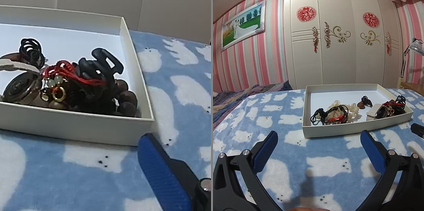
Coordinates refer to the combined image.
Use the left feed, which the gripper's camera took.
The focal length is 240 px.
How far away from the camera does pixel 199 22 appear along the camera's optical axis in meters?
1.082

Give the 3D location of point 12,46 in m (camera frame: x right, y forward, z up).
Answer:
(-0.132, 0.313, 0.083)

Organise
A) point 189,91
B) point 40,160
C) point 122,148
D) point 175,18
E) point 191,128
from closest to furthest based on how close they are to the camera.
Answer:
1. point 40,160
2. point 122,148
3. point 191,128
4. point 189,91
5. point 175,18

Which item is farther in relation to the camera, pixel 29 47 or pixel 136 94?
pixel 29 47

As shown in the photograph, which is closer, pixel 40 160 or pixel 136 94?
pixel 40 160

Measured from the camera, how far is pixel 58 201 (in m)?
0.160

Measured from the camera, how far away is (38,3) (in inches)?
40.50

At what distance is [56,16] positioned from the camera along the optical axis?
0.367 meters

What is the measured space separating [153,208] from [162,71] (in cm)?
20.4

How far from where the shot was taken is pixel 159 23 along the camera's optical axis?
1.100 meters

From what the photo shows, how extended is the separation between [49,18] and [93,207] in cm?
31.0

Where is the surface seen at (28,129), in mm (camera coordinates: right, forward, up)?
(-65, 196, -21)

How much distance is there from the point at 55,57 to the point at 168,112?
16.2cm

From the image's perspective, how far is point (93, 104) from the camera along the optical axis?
215 millimetres

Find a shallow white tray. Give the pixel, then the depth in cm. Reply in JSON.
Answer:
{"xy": [9, 120], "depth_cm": 18.9}

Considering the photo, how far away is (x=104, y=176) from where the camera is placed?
0.185 m

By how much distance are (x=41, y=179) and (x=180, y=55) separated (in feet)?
0.974

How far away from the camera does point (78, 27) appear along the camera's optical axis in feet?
1.244
